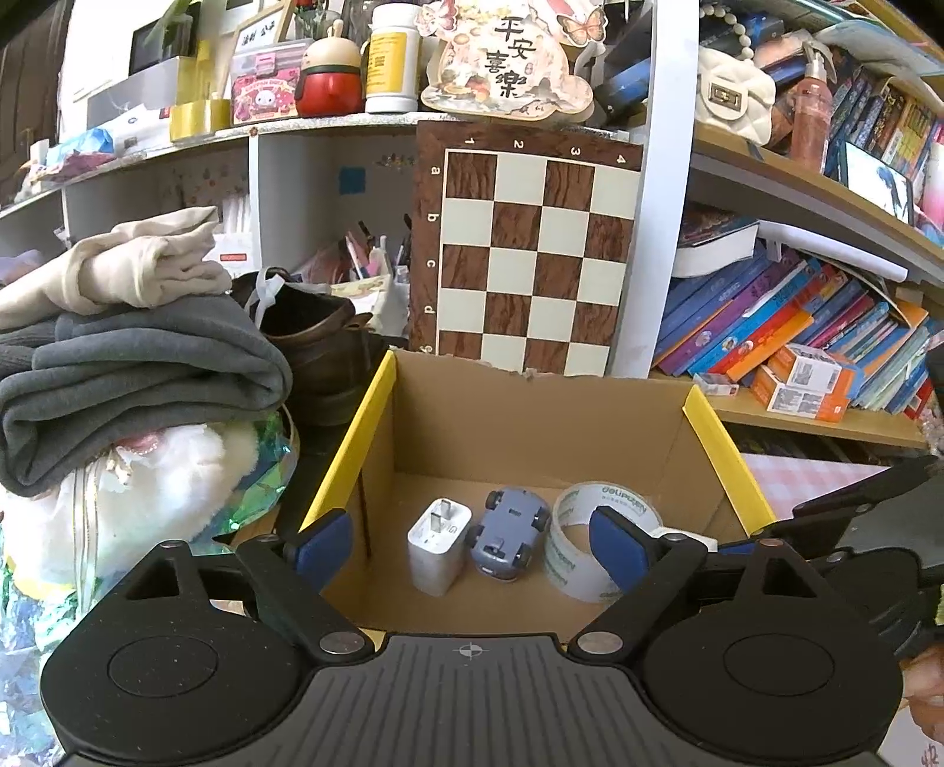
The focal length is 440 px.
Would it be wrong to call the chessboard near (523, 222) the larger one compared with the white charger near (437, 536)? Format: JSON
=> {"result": "no"}
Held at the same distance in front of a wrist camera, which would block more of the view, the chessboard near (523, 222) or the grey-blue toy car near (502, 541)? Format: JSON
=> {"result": "the chessboard"}
